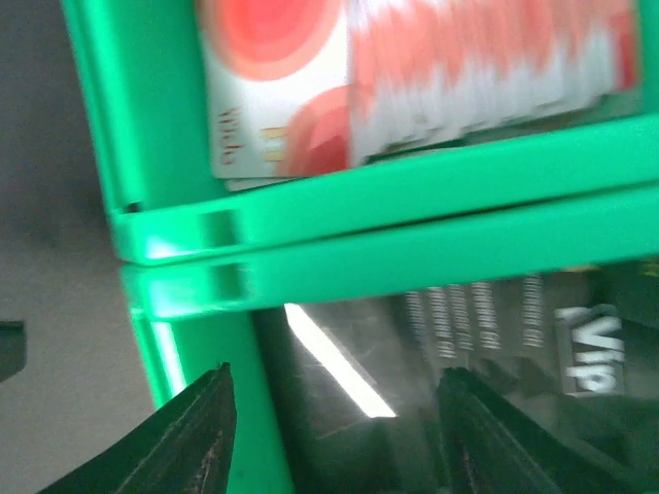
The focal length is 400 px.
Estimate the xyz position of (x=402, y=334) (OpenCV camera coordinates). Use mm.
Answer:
(28, 32, 148)

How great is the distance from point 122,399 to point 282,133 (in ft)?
0.44

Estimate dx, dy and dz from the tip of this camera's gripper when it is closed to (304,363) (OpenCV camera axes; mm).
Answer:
(-11, 12, 62)

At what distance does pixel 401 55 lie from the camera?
12.6 centimetres

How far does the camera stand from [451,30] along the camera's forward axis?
0.12 m

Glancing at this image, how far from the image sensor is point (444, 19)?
0.405 ft

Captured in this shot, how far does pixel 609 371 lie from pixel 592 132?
0.339ft

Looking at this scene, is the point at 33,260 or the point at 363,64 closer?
the point at 363,64

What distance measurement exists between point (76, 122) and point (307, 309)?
12.0 centimetres

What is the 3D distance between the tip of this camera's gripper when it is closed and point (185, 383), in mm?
47

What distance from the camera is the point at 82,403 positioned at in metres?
0.18

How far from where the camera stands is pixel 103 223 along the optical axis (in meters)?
0.17

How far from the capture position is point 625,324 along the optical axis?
0.13m

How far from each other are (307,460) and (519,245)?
0.13 meters

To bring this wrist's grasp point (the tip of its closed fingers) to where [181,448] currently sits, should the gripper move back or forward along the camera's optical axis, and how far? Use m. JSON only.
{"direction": "back", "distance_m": 0.031}

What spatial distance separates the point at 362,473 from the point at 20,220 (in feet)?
0.58

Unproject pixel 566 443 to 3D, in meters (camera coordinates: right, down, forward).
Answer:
(0.083, 0.067, 0.137)

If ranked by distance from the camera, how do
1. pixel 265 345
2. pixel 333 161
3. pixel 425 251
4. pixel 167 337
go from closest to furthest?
pixel 425 251 < pixel 167 337 < pixel 333 161 < pixel 265 345

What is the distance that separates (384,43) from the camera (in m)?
0.13

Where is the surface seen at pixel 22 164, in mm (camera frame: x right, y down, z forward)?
(-128, -35, 168)

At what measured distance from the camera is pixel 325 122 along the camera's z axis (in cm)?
13.4

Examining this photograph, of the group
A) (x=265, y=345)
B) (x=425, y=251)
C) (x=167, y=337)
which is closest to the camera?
(x=425, y=251)

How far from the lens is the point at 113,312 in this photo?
6.67 inches

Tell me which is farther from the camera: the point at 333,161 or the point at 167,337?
the point at 333,161

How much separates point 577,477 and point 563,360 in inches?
3.77

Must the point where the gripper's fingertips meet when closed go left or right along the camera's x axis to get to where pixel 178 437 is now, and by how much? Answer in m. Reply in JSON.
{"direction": "left", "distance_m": 0.026}

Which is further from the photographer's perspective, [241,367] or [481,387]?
[241,367]
